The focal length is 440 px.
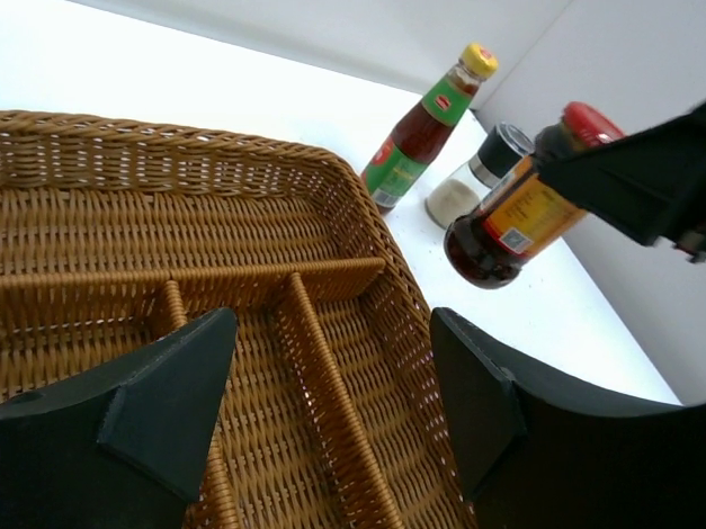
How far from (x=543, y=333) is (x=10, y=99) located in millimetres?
571

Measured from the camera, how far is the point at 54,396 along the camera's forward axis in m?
0.072

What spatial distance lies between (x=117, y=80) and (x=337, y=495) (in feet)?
1.339

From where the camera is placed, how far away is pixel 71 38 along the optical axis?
0.411 m

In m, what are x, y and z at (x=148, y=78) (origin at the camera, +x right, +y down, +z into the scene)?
(-0.205, -0.187, 0.434)

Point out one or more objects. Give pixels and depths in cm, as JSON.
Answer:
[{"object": "tray", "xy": [161, 241], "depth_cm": 32.3}]

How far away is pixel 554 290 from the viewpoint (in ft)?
1.965

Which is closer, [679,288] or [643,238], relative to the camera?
[643,238]

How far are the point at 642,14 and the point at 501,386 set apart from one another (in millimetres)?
818

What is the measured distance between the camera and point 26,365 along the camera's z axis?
0.235 meters

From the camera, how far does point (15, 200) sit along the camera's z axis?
0.281m

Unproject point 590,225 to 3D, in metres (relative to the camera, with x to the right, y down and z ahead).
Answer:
(0.400, -0.065, 0.742)

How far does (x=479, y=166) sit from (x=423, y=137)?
4.21 inches

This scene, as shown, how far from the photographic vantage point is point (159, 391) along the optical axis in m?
0.089

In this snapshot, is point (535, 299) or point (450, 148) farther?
point (450, 148)

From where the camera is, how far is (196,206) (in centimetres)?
35.6

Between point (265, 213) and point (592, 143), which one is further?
point (265, 213)

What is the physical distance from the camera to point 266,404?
11.45 inches
